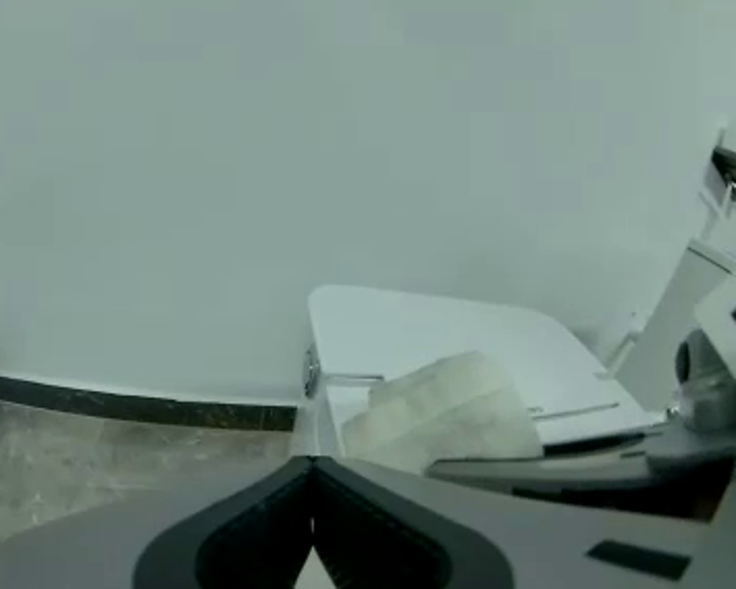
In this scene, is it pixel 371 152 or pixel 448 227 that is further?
pixel 448 227

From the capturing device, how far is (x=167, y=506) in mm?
56

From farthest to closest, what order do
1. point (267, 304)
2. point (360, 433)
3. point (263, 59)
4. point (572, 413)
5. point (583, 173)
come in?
point (583, 173)
point (267, 304)
point (263, 59)
point (572, 413)
point (360, 433)

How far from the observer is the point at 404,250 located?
0.588 meters

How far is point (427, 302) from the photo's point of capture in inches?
15.01

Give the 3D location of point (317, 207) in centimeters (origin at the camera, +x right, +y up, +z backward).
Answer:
(-8.1, 14.4, -50.1)

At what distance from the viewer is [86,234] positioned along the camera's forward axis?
389mm

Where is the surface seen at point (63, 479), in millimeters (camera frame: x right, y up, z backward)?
(-608, -386, -391)

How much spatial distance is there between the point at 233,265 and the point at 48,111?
40.1cm

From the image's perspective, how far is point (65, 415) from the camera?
50.2cm

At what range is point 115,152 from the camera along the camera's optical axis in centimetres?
35.7

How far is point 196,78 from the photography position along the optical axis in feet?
1.165

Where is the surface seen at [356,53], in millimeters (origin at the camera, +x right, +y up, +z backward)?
(-3, 359, -409)

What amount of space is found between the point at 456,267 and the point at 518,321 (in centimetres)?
24.1

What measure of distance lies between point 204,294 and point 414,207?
1.332 ft

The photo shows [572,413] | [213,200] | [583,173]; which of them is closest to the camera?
[572,413]

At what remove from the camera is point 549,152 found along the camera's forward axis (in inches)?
23.01

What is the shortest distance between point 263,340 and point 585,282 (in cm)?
82.7

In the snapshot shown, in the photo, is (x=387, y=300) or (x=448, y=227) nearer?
(x=387, y=300)

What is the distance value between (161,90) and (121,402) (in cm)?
64.3

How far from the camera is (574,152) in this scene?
1.975 ft

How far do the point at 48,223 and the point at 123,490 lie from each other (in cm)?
54.0

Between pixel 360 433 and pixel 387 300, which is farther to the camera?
pixel 387 300
